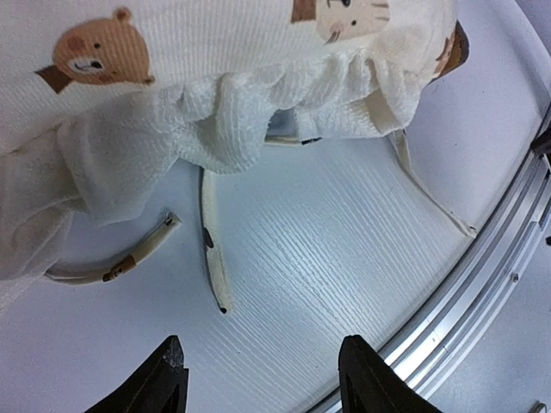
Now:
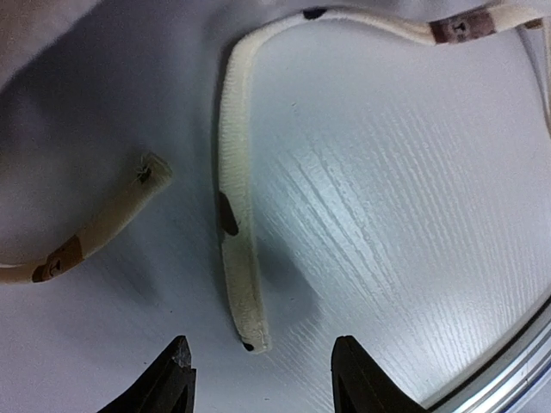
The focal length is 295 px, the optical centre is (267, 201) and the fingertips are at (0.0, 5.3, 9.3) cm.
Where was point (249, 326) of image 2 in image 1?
[223, 296]
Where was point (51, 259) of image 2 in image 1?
[114, 268]
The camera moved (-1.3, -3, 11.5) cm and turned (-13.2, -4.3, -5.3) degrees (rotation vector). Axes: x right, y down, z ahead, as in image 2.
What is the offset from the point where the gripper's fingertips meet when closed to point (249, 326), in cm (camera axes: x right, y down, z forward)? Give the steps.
Same point in image 1: (223, 296)
Lens distortion: small
Corrected for the turn = (223, 296) rotated by (13.2, 4.3, 5.3) degrees = (242, 221)
Parallax in y = 221 - 326 = -105 px
Pixels from centre = 221 - 201 = 20 px
Depth = (focal length × move down - pixels from centre × move ahead) / parallax = (295 × (-3) - 20 × 11.5) / (-105) = (-885 - 230) / (-105) = -1115 / (-105) = 10.6 cm
Right of the camera ≈ -0.7 cm
Down from the camera ≈ 4.8 cm
From the fingertips = (right, down, depth) - fingertips = (-0.7, 4.8, 10.6) - (0.0, 5.3, 9.3) = (-0.7, -0.5, 1.3) cm
Between the fingers? maybe
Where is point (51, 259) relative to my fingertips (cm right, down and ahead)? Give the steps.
Same point in image 1: (114, 268)
Lens distortion: too large to triangulate
Depth by eye ≈ 9.6 cm
Right of the camera ≈ -8.8 cm
Down from the camera ≈ 2.4 cm
From the fingertips = (right, down, depth) - fingertips = (-8.8, 2.4, 9.6) - (0.0, 5.3, 9.3) = (-8.8, -2.9, 0.3) cm
Between the fingers? no
